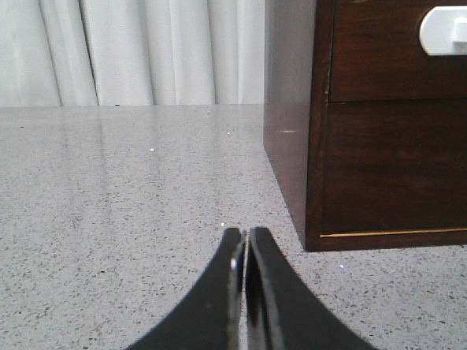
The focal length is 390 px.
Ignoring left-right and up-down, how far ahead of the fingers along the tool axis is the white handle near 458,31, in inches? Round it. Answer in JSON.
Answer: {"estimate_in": 6}
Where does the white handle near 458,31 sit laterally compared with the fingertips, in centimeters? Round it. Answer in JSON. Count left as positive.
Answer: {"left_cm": -13}
